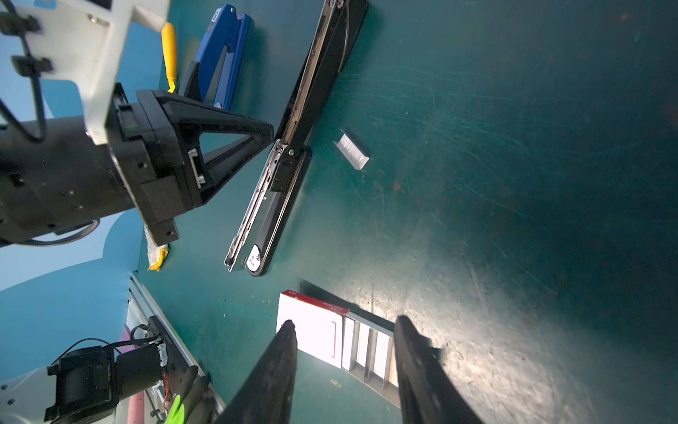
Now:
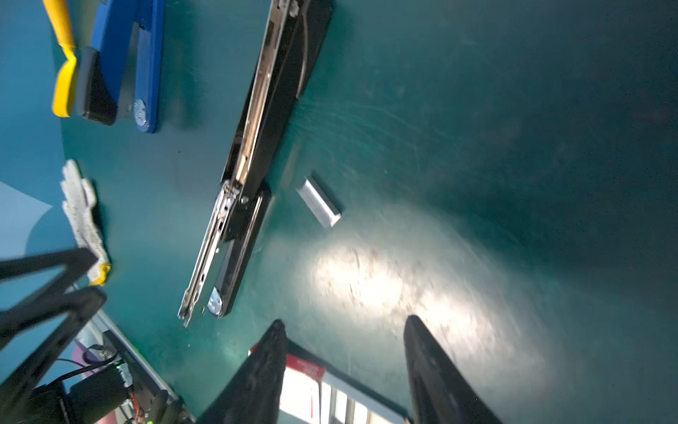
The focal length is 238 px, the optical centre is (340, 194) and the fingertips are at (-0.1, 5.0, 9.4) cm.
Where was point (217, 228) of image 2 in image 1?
[266, 180]
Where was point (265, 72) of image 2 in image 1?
[315, 50]
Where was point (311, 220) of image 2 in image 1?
[344, 168]
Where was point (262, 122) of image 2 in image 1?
[310, 89]
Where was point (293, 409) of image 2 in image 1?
[317, 351]
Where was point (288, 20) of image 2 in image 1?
[335, 11]
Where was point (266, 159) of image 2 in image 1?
[310, 124]
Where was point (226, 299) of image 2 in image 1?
[265, 255]
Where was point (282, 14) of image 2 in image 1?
[331, 8]
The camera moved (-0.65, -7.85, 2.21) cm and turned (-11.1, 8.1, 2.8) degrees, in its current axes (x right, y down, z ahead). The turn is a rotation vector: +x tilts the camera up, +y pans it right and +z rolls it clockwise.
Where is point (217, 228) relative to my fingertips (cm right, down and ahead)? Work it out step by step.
Same point in image 1: (266, 180)
Lens distortion: small
Corrected for the turn = (266, 180) rotated by (11.1, -8.1, -2.8) degrees = (222, 135)
Parallax in y = 135 - 228 = -93 px
Pixels from centre = 135 - 194 = -59 px
Depth = (focal length · move down - pixels from centre · move ahead) / parallax = (238 · (-7.85) - (-59) · 2.21) / (-93) = (-1868.3 - (-130.39)) / (-93) = -1737.91 / (-93) = 18.7 cm
Right of the camera ≈ -9.7 cm
Down from the camera ≈ 2.5 cm
From the fingertips = (right, down, depth) - fingertips = (-9.7, 2.5, 18.7) - (-0.1, 5.0, 9.4) = (-9.6, -2.5, 9.3) cm
Between the fingers? no
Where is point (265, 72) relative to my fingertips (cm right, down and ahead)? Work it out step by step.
Same point in image 1: (315, 50)
Lens distortion: small
Corrected for the turn = (315, 50) rotated by (11.1, -8.1, -2.8) degrees = (264, -26)
Parallax in y = -26 - 72 = -98 px
Pixels from centre = -26 - 194 = -220 px
Depth = (focal length · move down - pixels from centre · move ahead) / parallax = (238 · (-7.85) - (-220) · 2.21) / (-98) = (-1868.3 - (-486.2)) / (-98) = -1382.1 / (-98) = 14.1 cm
Right of the camera ≈ -4.5 cm
Down from the camera ≈ -6.8 cm
From the fingertips = (right, down, depth) - fingertips = (-4.5, -6.8, 14.1) - (-0.1, 5.0, 9.4) = (-4.4, -11.8, 4.7) cm
Between the fingers? no
